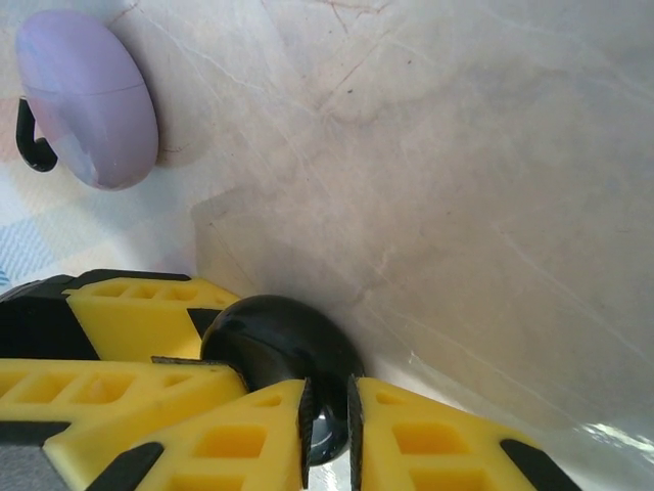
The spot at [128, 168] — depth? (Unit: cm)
11.3
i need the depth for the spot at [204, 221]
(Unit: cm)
12.6
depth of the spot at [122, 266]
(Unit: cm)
20.2
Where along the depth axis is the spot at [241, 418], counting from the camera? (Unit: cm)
7.0
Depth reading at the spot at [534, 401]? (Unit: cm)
7.6
